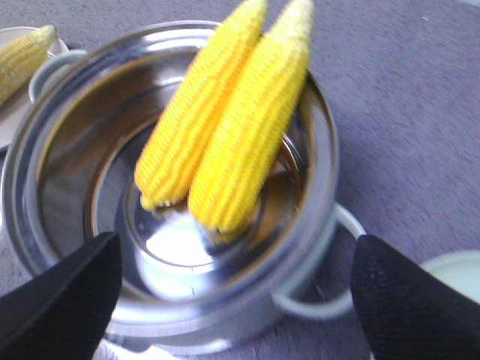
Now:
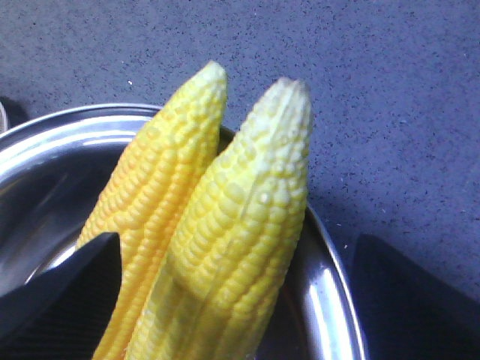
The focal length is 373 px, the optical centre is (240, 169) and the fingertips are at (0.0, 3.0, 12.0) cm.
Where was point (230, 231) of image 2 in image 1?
[274, 64]
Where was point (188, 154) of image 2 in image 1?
[246, 38]
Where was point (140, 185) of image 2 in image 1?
[221, 54]
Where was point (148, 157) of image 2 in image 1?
[225, 39]
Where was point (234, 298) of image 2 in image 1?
[274, 101]
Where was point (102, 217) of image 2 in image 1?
[196, 74]
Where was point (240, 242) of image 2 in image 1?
[280, 69]
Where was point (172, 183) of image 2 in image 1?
[238, 52]
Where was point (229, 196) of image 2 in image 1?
[275, 48]
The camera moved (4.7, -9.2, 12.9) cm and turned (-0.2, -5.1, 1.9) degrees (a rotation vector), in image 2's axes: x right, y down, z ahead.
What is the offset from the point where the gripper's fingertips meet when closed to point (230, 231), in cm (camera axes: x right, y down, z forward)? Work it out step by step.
Same point in image 1: (274, 64)
Lens distortion: small
With the camera's turn undone = (274, 64) rotated by (0.2, 5.1, -1.9) degrees = (304, 60)
Shift in y = 60 - 231 = -171 px
Pixels from centre = 60 - 169 = -109 px
Depth = (focal length * move down - pixels from centre * move ahead) / shift = (373 * (-9.2) - (-109) * 12.9) / (-171) = (-3431.6 - (-1406.1)) / (-171) = -2025.5 / (-171) = 11.8 cm
Right of the camera = (x - centre x) * depth / focal length = (230 - 240) * 11.8 / 373 = -0.3 cm
Down from the camera = (y - centre y) * depth / focal length = (231 - 169) * 11.8 / 373 = 2.0 cm
Offset = (right, down, depth) - fingertips = (-0.3, 2.0, 11.8) - (0.0, 3.0, 12.0) = (-0.3, -1.0, -0.2) cm
If I closed now, would that point be between the fingertips? maybe
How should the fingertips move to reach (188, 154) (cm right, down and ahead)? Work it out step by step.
Same point in image 1: (246, 38)
Lens distortion: small
With the camera's turn undone = (246, 38) rotated by (0.2, 5.1, -1.9) degrees = (275, 35)
Shift in y = 35 - 154 = -119 px
Pixels from centre = 35 - 169 = -134 px
Depth = (focal length * move down - pixels from centre * move ahead) / shift = (373 * (-9.2) - (-134) * 12.9) / (-119) = (-3431.6 - (-1728.6)) / (-119) = -1703 / (-119) = 14.3 cm
Right of the camera = (x - centre x) * depth / focal length = (188 - 240) * 14.3 / 373 = -2.0 cm
Down from the camera = (y - centre y) * depth / focal length = (154 - 169) * 14.3 / 373 = -0.6 cm
Offset = (right, down, depth) - fingertips = (-2.0, -0.6, 14.3) - (0.0, 3.0, 12.0) = (-2.0, -3.6, 2.3) cm
If I closed now, would that point be between the fingertips? no
